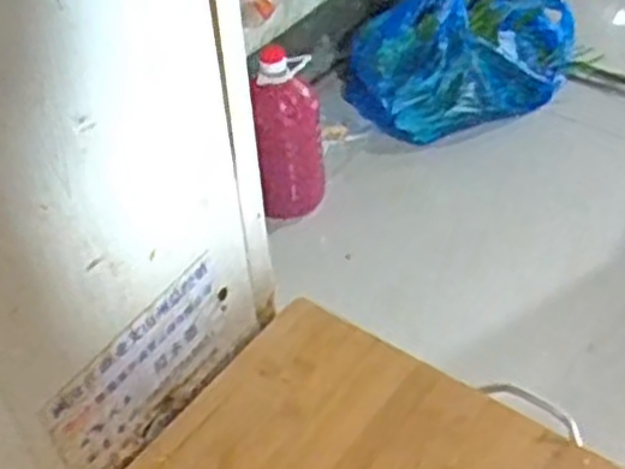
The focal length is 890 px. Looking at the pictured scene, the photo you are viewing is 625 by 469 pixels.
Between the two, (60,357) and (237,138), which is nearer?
(60,357)

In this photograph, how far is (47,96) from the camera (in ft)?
1.363

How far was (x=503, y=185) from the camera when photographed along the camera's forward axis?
183.1 centimetres

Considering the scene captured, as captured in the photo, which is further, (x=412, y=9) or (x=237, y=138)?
(x=412, y=9)

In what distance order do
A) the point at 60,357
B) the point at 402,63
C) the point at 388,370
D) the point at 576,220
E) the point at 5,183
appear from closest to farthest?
the point at 5,183, the point at 60,357, the point at 388,370, the point at 576,220, the point at 402,63

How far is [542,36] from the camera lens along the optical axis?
6.660 ft

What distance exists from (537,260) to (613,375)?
0.253 metres

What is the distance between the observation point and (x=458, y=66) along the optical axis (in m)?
1.889

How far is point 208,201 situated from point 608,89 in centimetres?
163.9

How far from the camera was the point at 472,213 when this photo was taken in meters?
1.800

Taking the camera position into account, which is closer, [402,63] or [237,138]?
[237,138]

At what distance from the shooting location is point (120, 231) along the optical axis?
493mm

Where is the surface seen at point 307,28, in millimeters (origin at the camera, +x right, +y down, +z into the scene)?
(-13, -485, 2100)

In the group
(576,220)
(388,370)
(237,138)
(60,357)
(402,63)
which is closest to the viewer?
(60,357)

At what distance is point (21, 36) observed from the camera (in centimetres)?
38.4

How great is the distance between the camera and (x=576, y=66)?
2.026 metres

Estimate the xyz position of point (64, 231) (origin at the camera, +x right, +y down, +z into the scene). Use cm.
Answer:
(-12.9, -0.2, 46.0)

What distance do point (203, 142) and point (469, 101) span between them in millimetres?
1447

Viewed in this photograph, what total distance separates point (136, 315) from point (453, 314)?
121.3cm

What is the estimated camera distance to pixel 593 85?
6.604ft

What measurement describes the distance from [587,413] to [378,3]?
3.486 ft

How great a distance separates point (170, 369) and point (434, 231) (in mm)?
1236

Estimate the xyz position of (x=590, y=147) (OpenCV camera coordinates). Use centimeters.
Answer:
(57.7, -18.1, 185.9)
